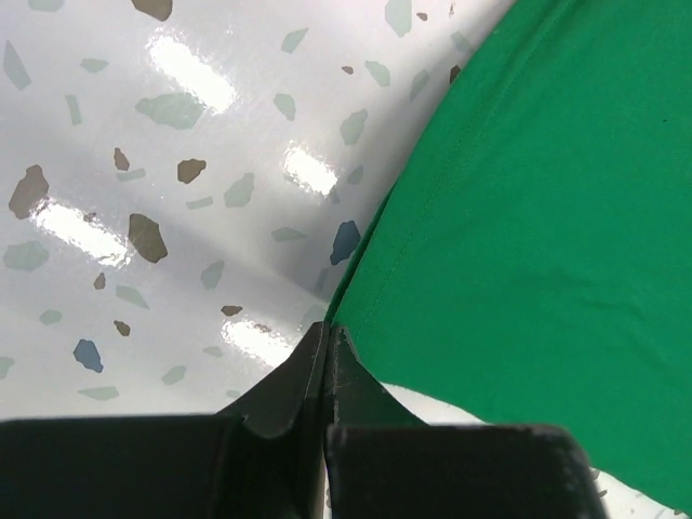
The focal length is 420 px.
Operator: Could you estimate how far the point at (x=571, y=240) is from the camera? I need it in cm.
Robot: 23.1 cm
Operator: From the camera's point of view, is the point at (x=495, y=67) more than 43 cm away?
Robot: no
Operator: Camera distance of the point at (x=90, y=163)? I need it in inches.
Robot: 6.3 in
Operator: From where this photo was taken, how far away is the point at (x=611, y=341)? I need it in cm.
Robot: 26.0 cm
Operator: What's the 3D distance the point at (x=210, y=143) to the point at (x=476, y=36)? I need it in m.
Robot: 0.130 m
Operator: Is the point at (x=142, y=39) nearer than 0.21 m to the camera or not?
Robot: yes
